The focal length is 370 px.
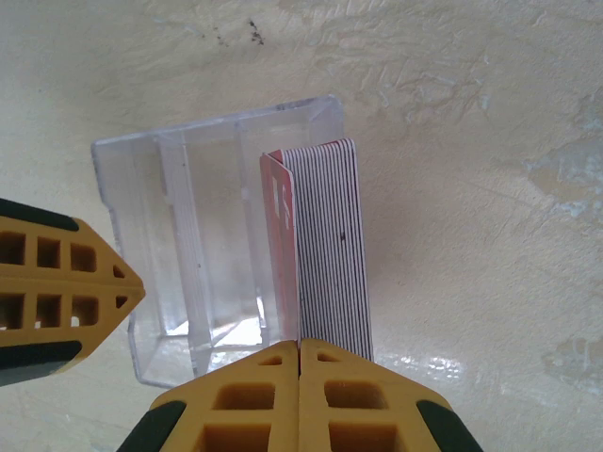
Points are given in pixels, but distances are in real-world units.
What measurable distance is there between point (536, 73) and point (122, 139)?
190 millimetres

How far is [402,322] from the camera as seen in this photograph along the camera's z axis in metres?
0.174

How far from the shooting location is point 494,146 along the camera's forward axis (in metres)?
0.152

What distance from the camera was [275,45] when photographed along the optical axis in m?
0.165

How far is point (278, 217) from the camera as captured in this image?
110 mm

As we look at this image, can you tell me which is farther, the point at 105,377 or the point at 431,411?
the point at 105,377

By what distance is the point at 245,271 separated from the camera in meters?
0.187

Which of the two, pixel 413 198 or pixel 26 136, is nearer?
pixel 413 198

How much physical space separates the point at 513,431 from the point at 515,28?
0.176 meters

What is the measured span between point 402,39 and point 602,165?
94mm

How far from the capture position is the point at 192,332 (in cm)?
19.5

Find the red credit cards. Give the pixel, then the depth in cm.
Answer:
(325, 245), 9.5 cm

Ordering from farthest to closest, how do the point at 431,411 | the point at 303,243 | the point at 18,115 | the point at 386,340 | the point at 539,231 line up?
the point at 18,115 > the point at 386,340 > the point at 539,231 > the point at 303,243 > the point at 431,411

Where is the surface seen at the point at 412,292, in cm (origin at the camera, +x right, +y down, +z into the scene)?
(5.2, 3.2, 17.1)

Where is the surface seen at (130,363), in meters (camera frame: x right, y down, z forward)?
(-0.099, 0.082, 0.216)

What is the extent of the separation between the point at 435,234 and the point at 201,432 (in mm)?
133

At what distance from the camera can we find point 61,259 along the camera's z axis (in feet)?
0.404

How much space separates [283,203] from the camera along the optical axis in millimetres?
100
